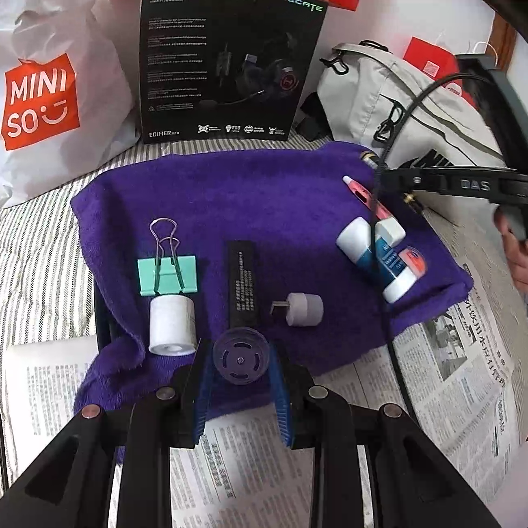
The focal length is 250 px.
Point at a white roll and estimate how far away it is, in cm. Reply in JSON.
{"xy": [172, 325], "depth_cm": 13.8}
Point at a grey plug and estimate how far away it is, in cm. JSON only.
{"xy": [304, 310], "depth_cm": 16.0}
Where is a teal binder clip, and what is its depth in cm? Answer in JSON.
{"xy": [168, 275], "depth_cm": 16.9}
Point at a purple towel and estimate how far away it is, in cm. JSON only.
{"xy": [244, 195], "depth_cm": 23.8}
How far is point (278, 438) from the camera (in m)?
0.14
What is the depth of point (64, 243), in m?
0.19
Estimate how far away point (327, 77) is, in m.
0.27
